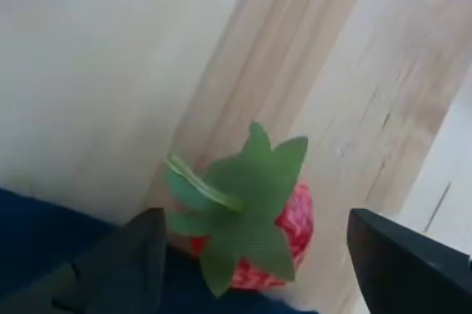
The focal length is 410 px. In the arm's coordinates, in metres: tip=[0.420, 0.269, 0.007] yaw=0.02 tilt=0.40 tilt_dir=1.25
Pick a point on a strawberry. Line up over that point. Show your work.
Strawberry: at (251, 223)
Spot straight below the gripper: (269, 226)
Error right in the image: about -0.005 m
Error up in the image: about 0.001 m
Image right, in the arm's axes = (cos(yaw), sin(yaw)) = (cos(0.02), sin(0.02)) = (1.000, 0.020)
Image up, in the arm's axes = (-sin(yaw), cos(yaw)) = (-0.020, 1.000)
Move = error right * image right + error up * image up = -0.005 * (1.000, 0.020) + 0.001 * (-0.020, 1.000) = (-0.005, 0.001) m
Target = tip + move = (0.420, 0.269) + (-0.005, 0.001) = (0.415, 0.270) m
Distance to move = sqrt((-0.005)^2 + 0.001^2) = 0.005 m
Lined up already (within 0.02 m)? 0.005 < 0.02, so yes
